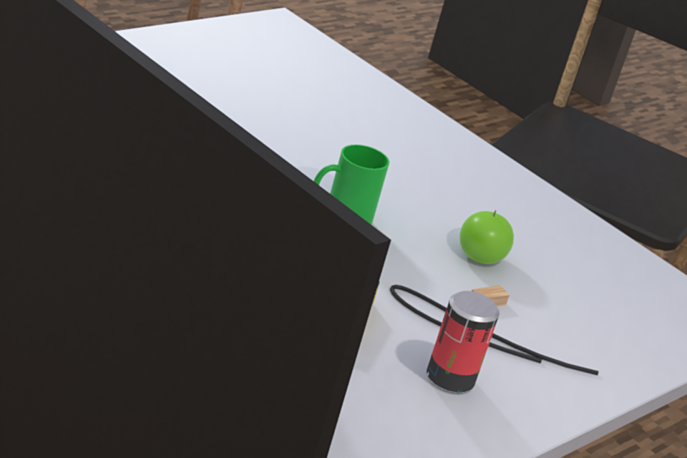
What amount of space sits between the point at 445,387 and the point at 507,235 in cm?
35.4

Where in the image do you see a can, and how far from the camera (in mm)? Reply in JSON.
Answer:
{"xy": [462, 341], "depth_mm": 1855}

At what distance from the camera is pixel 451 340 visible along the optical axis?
1.862 meters

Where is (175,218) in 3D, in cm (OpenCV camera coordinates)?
(-17.3, -1.1, 151.4)

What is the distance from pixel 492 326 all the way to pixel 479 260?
329mm

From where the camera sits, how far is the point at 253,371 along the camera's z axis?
4.829 ft

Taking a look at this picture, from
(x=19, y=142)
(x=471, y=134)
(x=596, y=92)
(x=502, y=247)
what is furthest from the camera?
(x=596, y=92)

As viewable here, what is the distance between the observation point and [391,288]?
2071mm

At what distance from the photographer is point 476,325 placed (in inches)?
72.51

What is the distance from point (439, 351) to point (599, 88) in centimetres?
277.4

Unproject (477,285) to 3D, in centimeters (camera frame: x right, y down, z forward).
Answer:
(19.6, 8.3, 214.3)

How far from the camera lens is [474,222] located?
216.8cm

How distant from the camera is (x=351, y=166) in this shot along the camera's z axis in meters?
2.135

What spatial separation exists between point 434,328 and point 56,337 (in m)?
0.546

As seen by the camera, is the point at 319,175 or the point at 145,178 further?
the point at 319,175

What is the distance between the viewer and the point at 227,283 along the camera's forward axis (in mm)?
1474

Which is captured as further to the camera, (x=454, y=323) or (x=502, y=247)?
(x=502, y=247)

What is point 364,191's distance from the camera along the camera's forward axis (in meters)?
2.151
